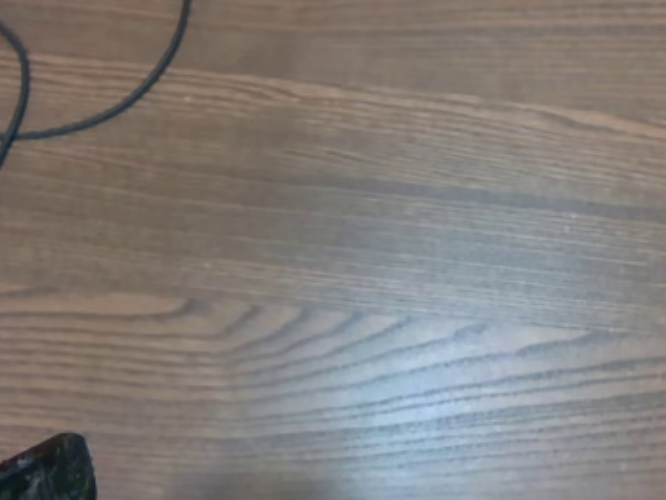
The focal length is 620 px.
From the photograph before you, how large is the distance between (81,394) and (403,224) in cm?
21.6

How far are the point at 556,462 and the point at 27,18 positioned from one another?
0.458m

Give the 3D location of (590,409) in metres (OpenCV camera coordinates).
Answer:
(0.159, 0.098, 0.365)

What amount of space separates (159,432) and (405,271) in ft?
0.565

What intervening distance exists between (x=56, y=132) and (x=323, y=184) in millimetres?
176

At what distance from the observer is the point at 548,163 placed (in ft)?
1.375

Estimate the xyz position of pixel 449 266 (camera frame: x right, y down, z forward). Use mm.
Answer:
(76, 10, 394)

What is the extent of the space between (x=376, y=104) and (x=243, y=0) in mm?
127

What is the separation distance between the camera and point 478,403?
0.366 m

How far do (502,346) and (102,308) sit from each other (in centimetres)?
24.4

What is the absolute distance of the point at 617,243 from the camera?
0.400m

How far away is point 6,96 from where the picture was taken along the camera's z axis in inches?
17.07

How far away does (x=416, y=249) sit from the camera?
0.398 meters

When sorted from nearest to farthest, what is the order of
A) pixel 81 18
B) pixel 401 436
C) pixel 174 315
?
pixel 401 436 → pixel 174 315 → pixel 81 18

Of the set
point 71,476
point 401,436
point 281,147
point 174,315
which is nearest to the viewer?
point 71,476

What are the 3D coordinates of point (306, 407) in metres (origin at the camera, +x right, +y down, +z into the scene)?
(-0.015, 0.092, 0.367)

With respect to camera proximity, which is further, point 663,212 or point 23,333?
point 663,212

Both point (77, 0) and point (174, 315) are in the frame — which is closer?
point (174, 315)

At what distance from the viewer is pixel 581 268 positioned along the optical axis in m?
0.394

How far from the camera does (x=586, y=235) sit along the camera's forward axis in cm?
40.1

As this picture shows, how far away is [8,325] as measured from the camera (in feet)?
1.256

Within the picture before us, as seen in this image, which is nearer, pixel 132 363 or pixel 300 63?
pixel 132 363

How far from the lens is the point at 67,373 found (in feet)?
1.227
